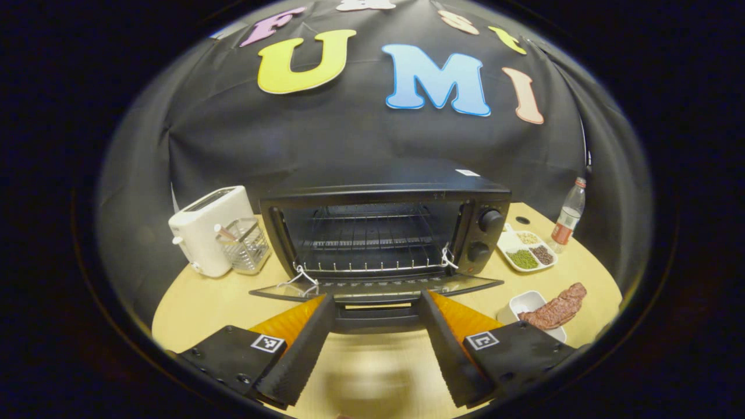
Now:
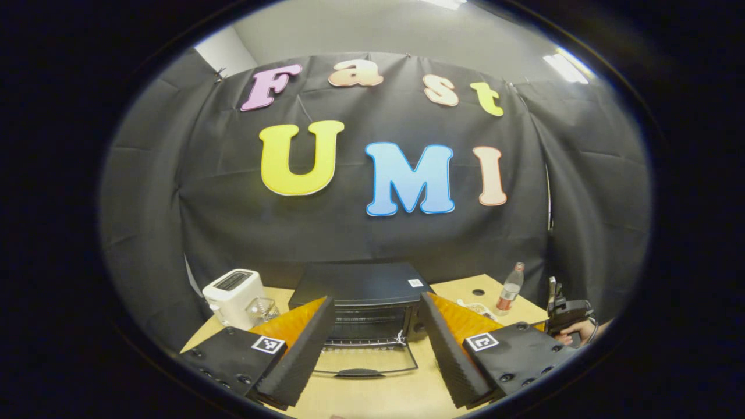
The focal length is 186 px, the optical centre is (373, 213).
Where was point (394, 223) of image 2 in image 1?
[421, 119]
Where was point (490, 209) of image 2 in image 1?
[528, 126]
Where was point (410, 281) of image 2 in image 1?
[458, 171]
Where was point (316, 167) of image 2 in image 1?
[323, 63]
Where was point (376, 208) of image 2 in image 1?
[398, 100]
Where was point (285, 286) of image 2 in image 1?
hidden
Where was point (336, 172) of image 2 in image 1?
[347, 66]
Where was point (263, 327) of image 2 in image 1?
on the gripper
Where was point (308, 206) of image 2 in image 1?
[313, 106]
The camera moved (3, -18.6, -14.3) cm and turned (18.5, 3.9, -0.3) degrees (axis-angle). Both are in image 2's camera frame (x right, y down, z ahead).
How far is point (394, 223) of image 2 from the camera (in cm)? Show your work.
Same point in image 1: (421, 119)
Lens distortion: too large to triangulate
Estimated depth ~ 70.8 cm
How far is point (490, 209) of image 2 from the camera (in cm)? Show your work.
Same point in image 1: (528, 126)
Lens distortion: too large to triangulate
Estimated depth ~ 74.0 cm
